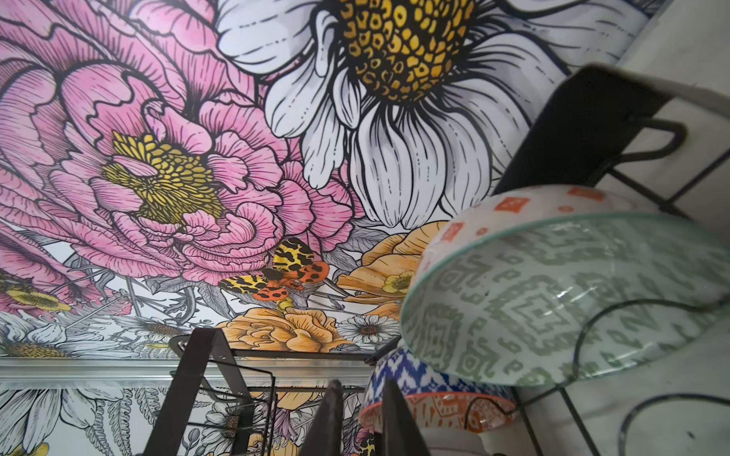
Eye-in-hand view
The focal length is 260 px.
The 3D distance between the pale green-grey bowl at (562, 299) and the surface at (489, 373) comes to 0.058 m.
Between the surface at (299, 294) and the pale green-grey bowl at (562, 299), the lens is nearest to the pale green-grey bowl at (562, 299).
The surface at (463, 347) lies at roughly 0.157 m from the camera.
